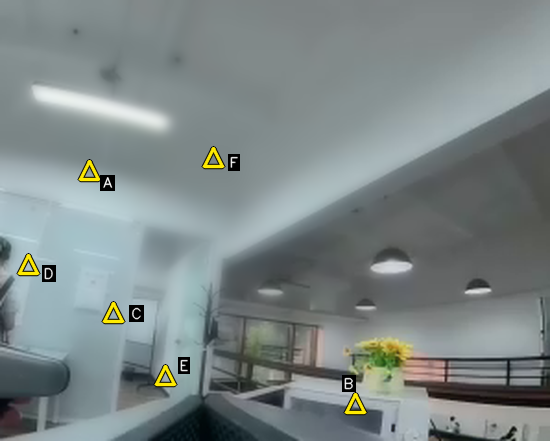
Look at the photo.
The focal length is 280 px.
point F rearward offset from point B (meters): 3.0
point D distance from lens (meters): 2.1
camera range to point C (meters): 2.5
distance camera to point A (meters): 2.8
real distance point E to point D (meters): 2.6
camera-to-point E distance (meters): 3.6
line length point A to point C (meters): 1.7
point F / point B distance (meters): 3.4
